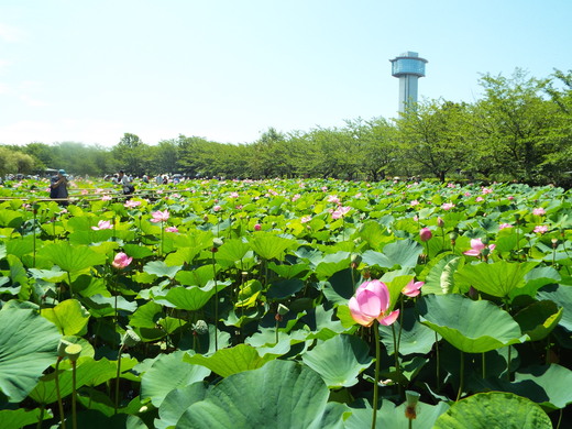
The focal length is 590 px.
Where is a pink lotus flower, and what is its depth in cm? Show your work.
Position in the image: (372, 304)
Endpoints: (358, 287), (388, 325)
Size in pixels = √((388 − 358)² + (325 − 287)²) = 48 px
True size ≈ 18.0 cm
Depth = focal length × true size ÷ size in pixels = 590 × 18.0 ÷ 48 = 221.2 cm
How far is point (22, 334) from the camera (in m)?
2.314
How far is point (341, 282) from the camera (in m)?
3.539
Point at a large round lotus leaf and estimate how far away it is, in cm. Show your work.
Position in the image: (469, 322)
Endpoints: (417, 306), (520, 339)
Size in pixels = √((520 − 417)² + (339 − 306)²) = 108 px
True size ≈ 48.9 cm
Depth = focal length × true size ÷ size in pixels = 590 × 48.9 ÷ 108 = 267.1 cm
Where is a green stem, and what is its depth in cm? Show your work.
Position in the image: (118, 380)
Endpoints: (114, 414), (121, 345)
Size in pixels = √((121 − 114)² + (414 − 345)²) = 69 px
True size ≈ 28.7 cm
Depth = focal length × true size ÷ size in pixels = 590 × 28.7 ÷ 69 = 245.4 cm
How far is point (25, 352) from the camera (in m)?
2.261
